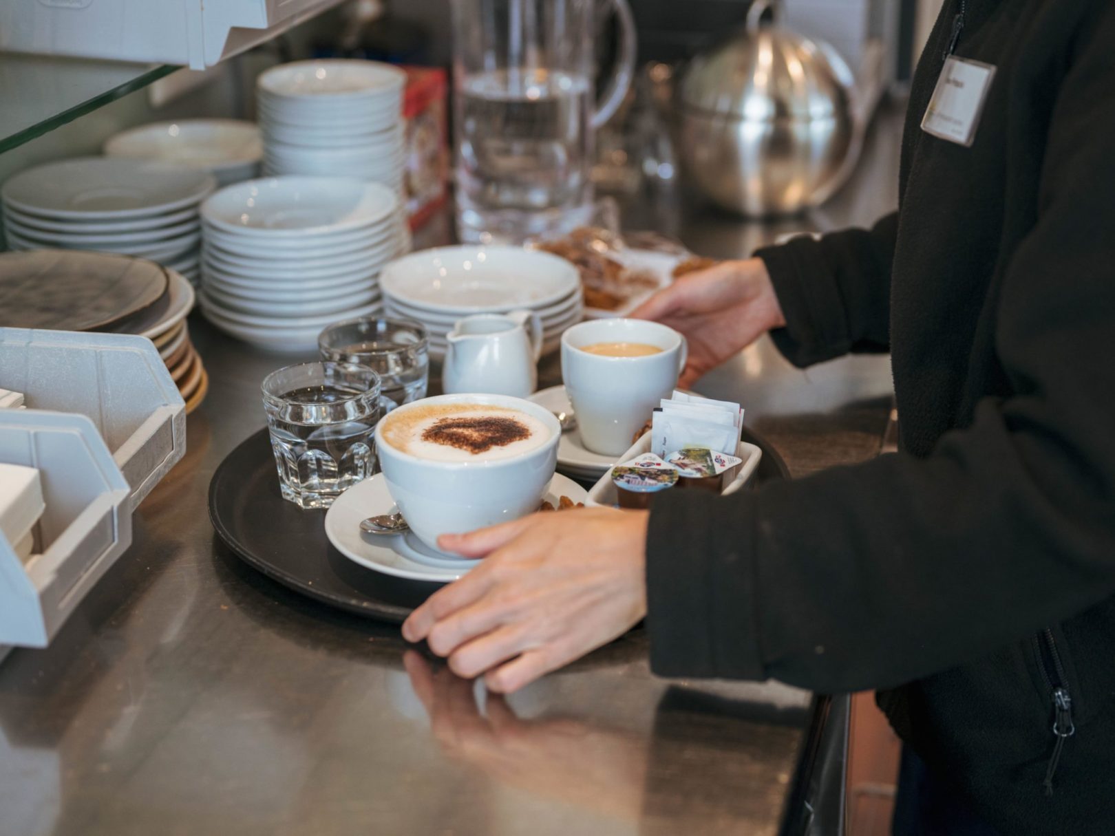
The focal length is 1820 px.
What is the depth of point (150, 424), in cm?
110.1
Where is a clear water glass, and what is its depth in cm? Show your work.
Location: (322, 428)
Endpoints: (314, 507), (328, 362)
Apparent size = √((328 − 314)² + (507 − 362)²) = 146 px
Actual size ≈ 9.2 cm
Depth = focal length × actual size / apparent size = 1820 × 9.2 / 146 = 114.7 cm
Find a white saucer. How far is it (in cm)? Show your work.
Location: (404, 545)
Endpoints: (330, 539), (586, 496)
Apparent size = √((586 − 330)² + (539 − 496)²) = 260 px
Actual size ≈ 15.3 cm
Depth = focal length × actual size / apparent size = 1820 × 15.3 / 260 = 107.1 cm
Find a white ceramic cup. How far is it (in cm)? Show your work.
Location: (467, 479)
Endpoints: (389, 490), (557, 459)
Apparent size = √((557 − 389)² + (490 − 459)²) = 171 px
Actual size ≈ 9.6 cm
Depth = focal length × actual size / apparent size = 1820 × 9.6 / 171 = 102.2 cm
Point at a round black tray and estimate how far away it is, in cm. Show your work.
Location: (307, 539)
Endpoints: (217, 535), (784, 477)
Apparent size = √((784 − 217)² + (535 − 477)²) = 570 px
Actual size ≈ 34.3 cm
Depth = focal length × actual size / apparent size = 1820 × 34.3 / 570 = 109.5 cm
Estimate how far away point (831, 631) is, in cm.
91.5
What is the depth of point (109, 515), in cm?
99.6
